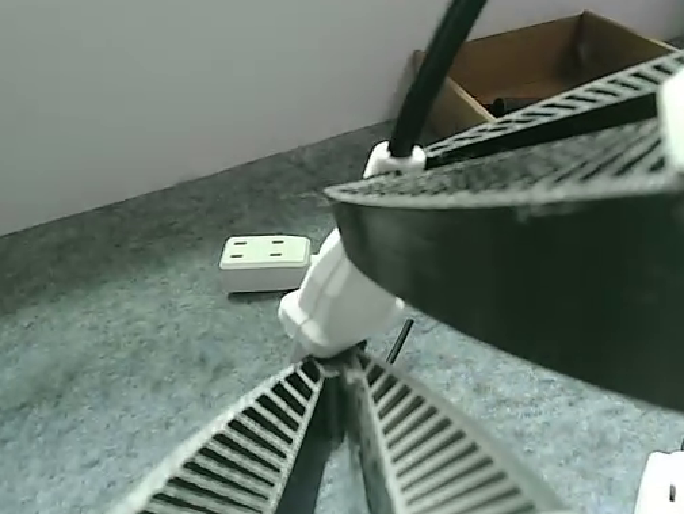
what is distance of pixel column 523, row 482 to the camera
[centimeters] 8 centimeters.
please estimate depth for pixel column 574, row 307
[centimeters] 6 centimeters.
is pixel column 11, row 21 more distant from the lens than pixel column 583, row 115 Yes.
